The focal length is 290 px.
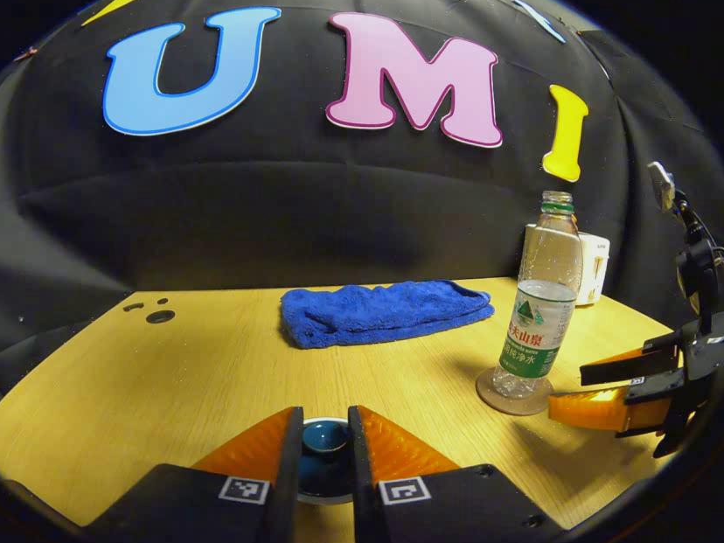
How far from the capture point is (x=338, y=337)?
0.35 m

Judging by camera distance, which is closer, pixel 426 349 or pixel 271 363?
pixel 271 363

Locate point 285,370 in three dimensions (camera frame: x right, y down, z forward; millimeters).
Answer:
(-84, 128, 288)

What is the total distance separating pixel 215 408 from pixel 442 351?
0.894ft

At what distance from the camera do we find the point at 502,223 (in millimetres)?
528

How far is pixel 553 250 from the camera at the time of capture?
0.19 metres

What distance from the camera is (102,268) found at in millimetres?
386

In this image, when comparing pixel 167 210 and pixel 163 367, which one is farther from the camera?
pixel 167 210

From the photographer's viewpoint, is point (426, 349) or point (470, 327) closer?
point (426, 349)

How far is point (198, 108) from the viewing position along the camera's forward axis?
11.77 inches

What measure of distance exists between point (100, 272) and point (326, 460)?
0.61 metres

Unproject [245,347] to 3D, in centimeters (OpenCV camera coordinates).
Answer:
(-15.2, 11.5, 32.9)

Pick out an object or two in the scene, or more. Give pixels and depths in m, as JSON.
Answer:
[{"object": "teacup lid", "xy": [324, 438], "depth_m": 0.111}]

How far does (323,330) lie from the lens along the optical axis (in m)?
0.35

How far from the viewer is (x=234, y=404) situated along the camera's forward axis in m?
0.22

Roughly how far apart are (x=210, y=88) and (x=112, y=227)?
33.5cm

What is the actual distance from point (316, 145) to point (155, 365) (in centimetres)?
42.8

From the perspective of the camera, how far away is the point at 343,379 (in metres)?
0.28
